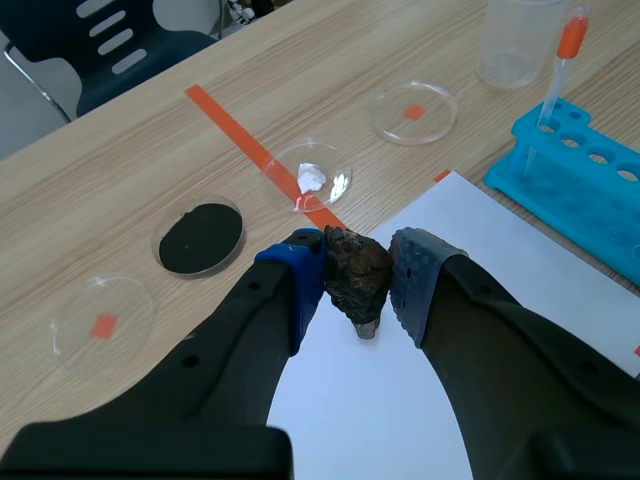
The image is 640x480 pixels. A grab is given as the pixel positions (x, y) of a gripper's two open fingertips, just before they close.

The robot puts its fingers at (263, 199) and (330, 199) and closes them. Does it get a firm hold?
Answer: No

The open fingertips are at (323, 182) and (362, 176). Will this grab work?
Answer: No

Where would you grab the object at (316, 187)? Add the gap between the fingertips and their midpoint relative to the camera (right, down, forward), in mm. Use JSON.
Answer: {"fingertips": [[289, 184], [335, 176]], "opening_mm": 46, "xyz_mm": [-11, -65, 387]}

